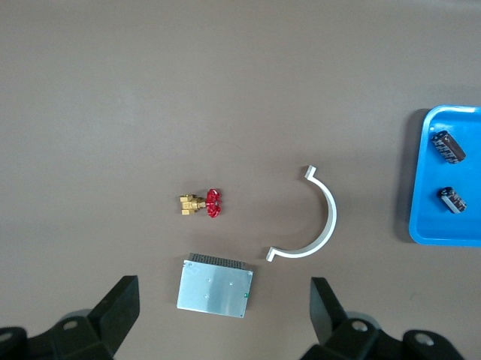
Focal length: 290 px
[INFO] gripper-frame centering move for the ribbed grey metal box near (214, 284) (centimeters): 4.3 to the left; 16.0 down
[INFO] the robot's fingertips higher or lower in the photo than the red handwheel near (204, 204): lower
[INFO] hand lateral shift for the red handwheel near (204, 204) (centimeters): 6.1 to the left
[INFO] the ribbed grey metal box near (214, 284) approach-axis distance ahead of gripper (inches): 14.4
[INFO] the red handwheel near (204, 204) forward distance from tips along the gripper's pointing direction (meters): 0.368
